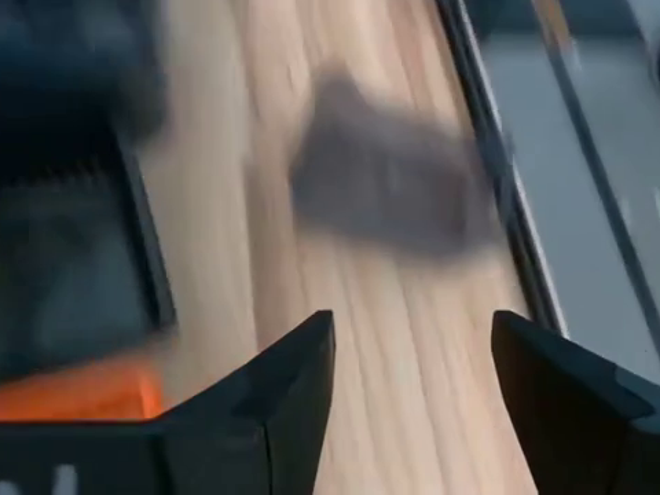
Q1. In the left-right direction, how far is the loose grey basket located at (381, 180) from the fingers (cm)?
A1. 0.7 cm to the left.

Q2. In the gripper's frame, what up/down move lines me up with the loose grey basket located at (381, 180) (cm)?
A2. 4.3 cm down.

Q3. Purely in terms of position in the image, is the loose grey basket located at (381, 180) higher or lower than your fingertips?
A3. Higher.

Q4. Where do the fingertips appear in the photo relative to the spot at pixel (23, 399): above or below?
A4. Above.

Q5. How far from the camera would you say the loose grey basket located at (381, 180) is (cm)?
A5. 47.4 cm.

